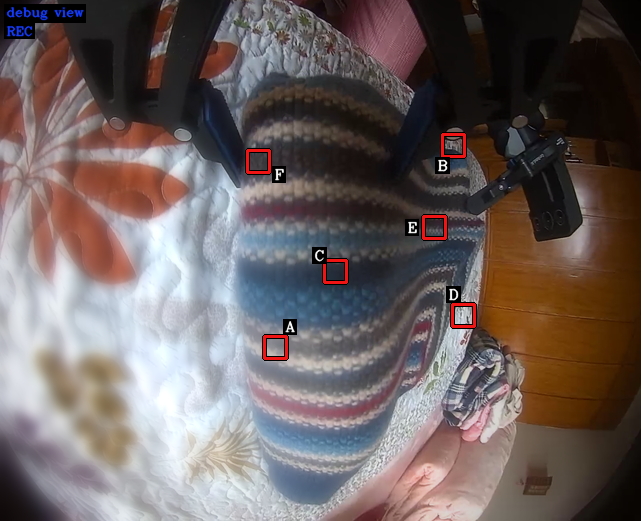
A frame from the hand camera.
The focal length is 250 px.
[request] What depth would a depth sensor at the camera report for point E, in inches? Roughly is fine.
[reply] 8 in.
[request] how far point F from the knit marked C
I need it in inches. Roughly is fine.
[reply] 2 in.
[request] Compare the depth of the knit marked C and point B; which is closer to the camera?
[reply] The knit marked C.
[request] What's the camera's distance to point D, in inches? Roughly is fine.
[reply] 23 in.
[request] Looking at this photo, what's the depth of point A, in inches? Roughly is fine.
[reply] 4 in.
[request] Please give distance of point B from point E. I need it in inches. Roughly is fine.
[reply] 12 in.
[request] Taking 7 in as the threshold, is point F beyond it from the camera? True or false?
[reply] False.
